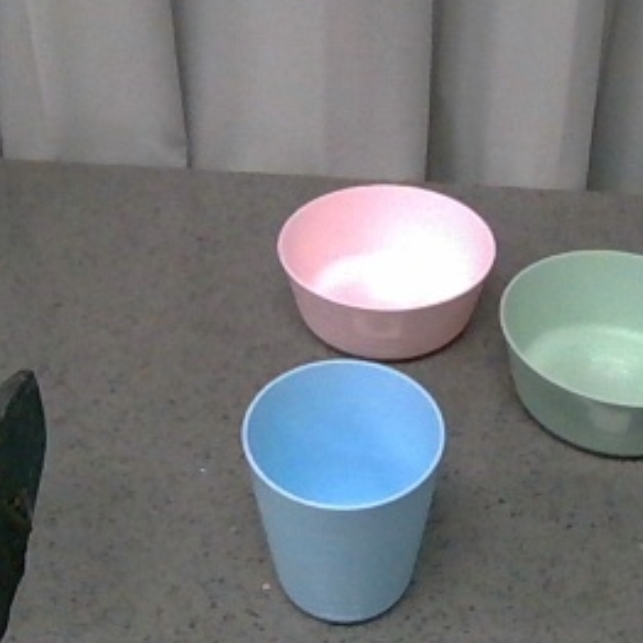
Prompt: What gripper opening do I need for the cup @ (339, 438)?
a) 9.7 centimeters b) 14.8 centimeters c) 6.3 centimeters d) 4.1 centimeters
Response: c)

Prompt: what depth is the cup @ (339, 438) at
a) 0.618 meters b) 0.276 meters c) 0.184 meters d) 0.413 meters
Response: d)

